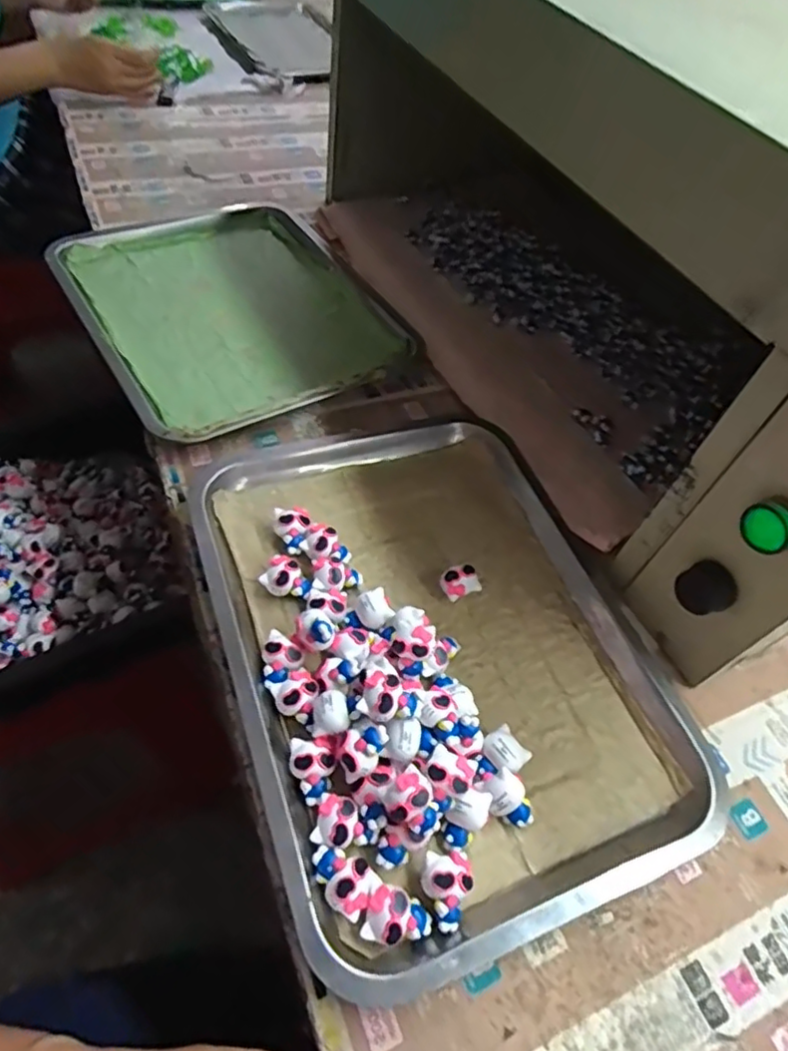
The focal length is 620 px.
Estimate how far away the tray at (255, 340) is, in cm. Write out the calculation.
Opposite edges: (135, 410), (402, 318)
Real span ≈ 27.7 cm
Span in the image = sqrt((402 - 135)^2 + (410 - 318)^2) = 282 px
Distance from the camera = focal length * real span / span in the image = 620 * 27.7 / 282 = 60.9 cm
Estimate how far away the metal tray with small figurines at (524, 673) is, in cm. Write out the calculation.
Opposite edges: (250, 450), (481, 971)
Real span ≈ 37.8 cm
Span in the image = sqrt((481 - 250)^2 + (971 - 450)^2) = 570 px
Distance from the camera = focal length * real span / span in the image = 620 * 37.8 / 570 = 41.1 cm
